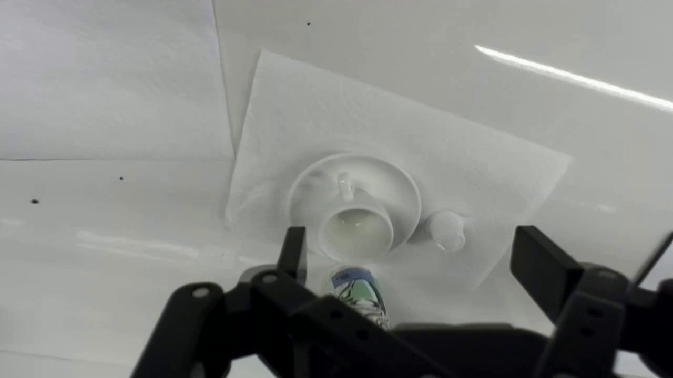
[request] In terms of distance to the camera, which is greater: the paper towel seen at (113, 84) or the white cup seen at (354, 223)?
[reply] The white cup.
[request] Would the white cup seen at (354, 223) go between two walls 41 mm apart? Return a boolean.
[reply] False
